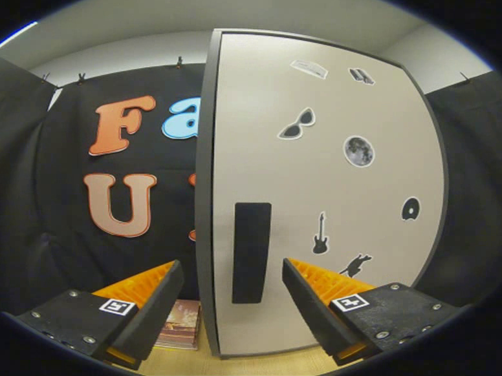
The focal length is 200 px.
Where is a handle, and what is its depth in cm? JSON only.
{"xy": [251, 251], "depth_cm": 19.6}
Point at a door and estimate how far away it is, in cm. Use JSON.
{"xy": [324, 192], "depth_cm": 20.9}
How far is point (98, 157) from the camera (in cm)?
61.7
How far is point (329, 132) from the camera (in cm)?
20.4
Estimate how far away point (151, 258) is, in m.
0.654
